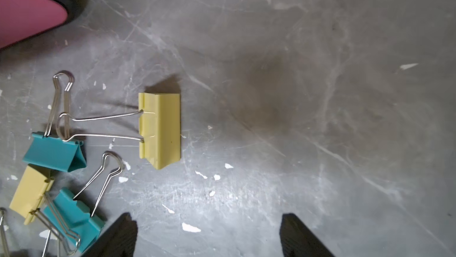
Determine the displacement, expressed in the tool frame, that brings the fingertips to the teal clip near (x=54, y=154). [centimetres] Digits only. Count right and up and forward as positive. (-13.5, -2.4, 7.9)
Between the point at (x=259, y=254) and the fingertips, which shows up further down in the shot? The point at (x=259, y=254)
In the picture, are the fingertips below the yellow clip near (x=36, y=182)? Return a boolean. True
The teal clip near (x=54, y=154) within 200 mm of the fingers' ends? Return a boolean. True
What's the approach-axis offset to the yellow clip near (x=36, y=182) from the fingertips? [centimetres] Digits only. 7.2
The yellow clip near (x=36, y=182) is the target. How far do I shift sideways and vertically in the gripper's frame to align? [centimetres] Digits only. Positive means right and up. (-15.5, -4.9)
